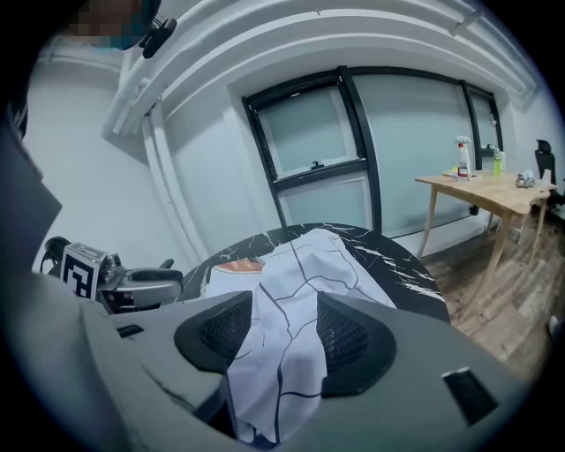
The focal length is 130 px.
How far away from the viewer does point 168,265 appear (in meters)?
0.578

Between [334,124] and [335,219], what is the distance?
87.3cm

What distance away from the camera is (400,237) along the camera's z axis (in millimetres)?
1167

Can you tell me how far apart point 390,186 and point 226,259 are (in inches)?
55.45

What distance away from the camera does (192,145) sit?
89.1 centimetres

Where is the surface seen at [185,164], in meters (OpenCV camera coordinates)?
(-0.857, -0.539, 0.967)

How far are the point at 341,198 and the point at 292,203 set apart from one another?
461 mm

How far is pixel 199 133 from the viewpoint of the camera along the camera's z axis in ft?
2.772

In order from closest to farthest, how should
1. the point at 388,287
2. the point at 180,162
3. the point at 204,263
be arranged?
the point at 388,287 < the point at 204,263 < the point at 180,162

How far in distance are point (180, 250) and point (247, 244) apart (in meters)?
1.114

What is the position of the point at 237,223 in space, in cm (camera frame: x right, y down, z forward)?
(-38.7, -1.3, 109.8)

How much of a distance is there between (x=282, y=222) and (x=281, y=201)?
208 millimetres

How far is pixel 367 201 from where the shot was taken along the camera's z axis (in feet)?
3.653

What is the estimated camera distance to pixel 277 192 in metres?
1.224

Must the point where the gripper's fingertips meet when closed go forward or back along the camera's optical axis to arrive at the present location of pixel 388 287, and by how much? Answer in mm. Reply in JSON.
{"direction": "forward", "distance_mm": 96}

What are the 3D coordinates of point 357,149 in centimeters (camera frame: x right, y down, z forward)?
(64.2, -65.3, 96.8)

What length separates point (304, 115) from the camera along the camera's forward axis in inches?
37.07

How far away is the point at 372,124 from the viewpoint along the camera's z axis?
2.719ft

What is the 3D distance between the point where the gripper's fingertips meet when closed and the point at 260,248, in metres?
0.441

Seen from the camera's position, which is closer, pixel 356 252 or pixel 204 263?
pixel 356 252

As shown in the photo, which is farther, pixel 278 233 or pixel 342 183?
pixel 342 183

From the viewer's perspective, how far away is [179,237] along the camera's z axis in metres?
1.030

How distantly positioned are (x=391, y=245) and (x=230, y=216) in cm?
108.0

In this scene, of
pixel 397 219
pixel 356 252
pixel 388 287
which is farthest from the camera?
pixel 397 219

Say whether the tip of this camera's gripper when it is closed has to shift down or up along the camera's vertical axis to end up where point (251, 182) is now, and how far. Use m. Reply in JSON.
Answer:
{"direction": "up", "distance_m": 0.368}

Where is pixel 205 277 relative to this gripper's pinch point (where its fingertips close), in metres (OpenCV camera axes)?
(-0.278, 0.141, 0.327)

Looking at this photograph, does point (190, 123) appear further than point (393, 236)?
No
